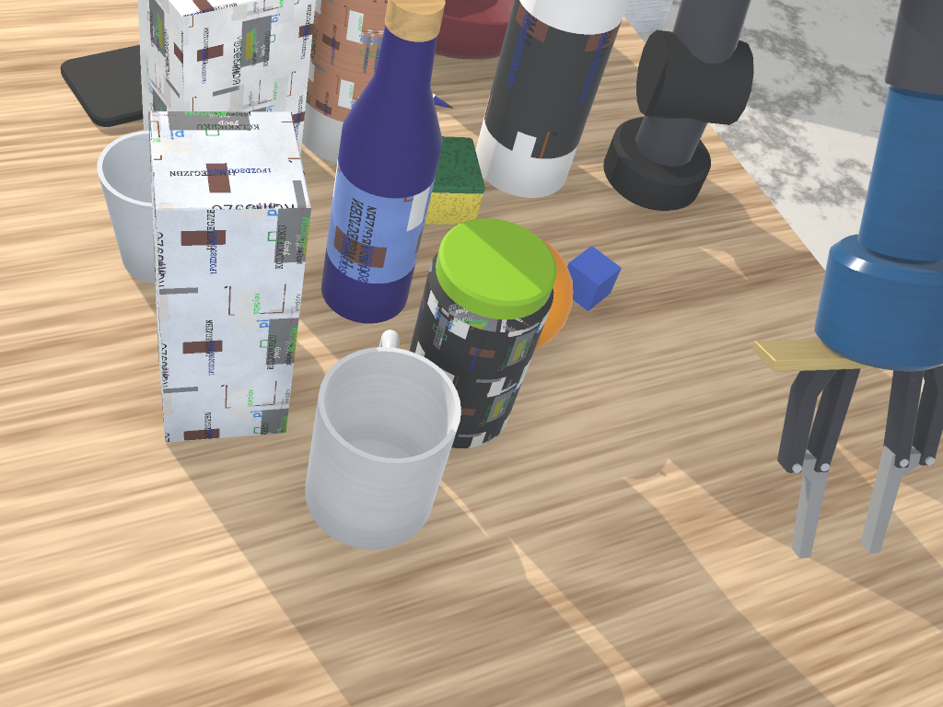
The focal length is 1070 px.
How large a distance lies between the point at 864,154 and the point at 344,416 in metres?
1.668

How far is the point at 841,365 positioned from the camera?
510 mm

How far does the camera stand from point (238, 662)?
1.832 feet

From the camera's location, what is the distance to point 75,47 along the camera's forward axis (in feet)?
2.758

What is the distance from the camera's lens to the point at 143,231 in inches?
26.01

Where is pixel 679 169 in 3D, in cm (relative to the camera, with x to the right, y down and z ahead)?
(16.2, -14.3, 83.6)

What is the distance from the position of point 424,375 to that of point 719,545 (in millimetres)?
219

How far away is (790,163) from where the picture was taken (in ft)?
6.423

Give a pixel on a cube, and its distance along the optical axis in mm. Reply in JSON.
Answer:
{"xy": [592, 277], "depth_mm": 752}

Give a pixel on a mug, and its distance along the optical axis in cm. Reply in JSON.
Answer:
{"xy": [384, 423], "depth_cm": 64.4}

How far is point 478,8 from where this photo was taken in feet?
3.211

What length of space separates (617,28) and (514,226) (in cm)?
21.8

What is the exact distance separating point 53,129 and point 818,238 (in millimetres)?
1387

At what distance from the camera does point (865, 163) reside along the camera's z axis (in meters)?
2.004

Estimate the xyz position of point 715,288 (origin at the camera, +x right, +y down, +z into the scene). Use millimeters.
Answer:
(185, -49, 811)

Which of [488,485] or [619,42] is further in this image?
[619,42]

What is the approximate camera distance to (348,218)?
2.151ft

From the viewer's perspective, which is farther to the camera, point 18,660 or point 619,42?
point 619,42

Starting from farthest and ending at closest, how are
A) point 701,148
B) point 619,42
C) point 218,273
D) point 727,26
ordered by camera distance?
point 619,42
point 701,148
point 727,26
point 218,273
